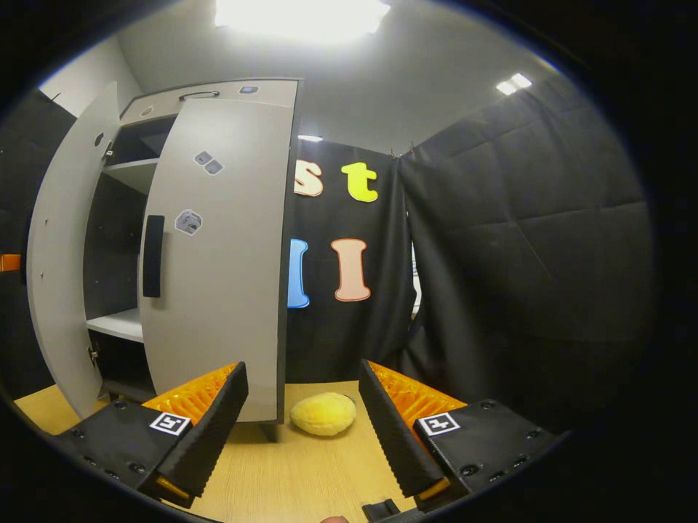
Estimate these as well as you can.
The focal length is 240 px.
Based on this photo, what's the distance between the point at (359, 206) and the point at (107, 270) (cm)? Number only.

101.0

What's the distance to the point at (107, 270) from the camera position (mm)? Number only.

348

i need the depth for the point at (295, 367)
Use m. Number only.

0.868

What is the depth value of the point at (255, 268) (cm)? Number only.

36.4

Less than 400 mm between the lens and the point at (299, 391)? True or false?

false

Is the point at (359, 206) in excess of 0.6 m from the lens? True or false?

true

